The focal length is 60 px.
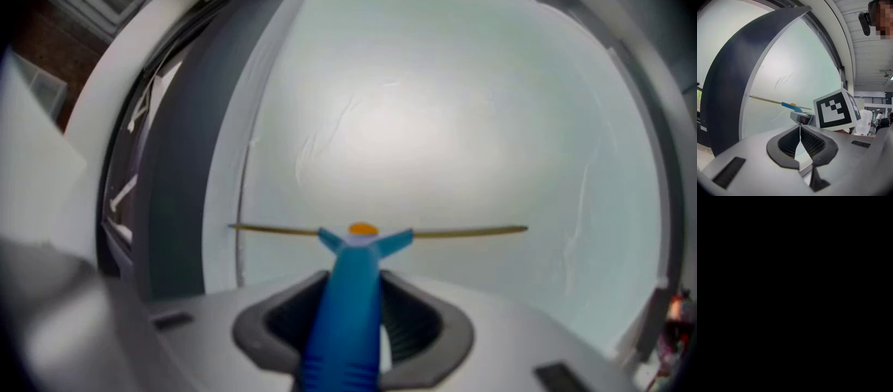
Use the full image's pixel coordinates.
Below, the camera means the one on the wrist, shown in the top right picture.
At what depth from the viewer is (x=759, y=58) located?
0.578ft

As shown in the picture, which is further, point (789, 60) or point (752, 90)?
point (789, 60)

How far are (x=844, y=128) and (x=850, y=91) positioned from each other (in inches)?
104.30

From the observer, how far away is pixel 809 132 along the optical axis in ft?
0.252

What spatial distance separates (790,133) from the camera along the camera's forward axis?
78 mm

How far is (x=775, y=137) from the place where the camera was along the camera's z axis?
0.207 feet

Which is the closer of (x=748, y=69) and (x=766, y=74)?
(x=748, y=69)

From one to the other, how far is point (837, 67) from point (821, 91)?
61.93 inches

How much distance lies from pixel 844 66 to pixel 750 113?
2198mm

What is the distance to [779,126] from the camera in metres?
0.262

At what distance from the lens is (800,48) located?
0.321 metres

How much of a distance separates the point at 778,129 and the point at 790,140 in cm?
2.6

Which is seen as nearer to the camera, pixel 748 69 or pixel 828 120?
pixel 828 120

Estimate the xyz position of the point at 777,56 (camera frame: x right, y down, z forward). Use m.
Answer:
(-0.085, -0.196, 0.235)

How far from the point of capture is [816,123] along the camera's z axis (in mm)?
96

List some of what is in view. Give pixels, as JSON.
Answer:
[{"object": "squeegee", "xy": [789, 105]}]

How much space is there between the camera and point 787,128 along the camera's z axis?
0.297ft

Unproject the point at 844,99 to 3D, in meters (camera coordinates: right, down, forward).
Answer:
(0.077, 0.002, 0.073)
